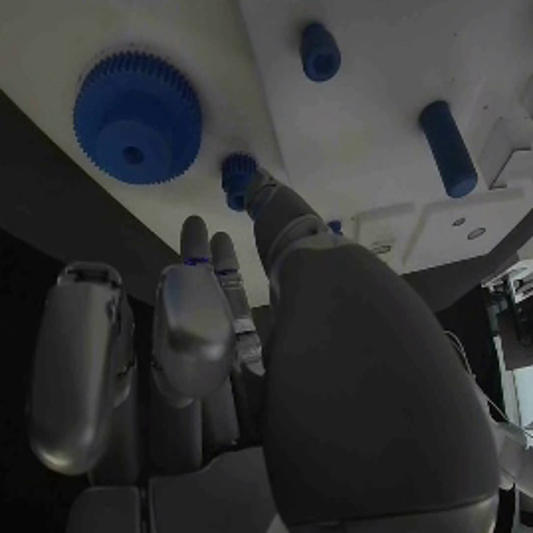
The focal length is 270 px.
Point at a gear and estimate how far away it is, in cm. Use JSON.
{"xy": [133, 111], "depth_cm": 8.8}
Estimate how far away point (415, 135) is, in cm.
12.3
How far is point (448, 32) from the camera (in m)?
0.075
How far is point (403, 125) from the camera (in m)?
0.118
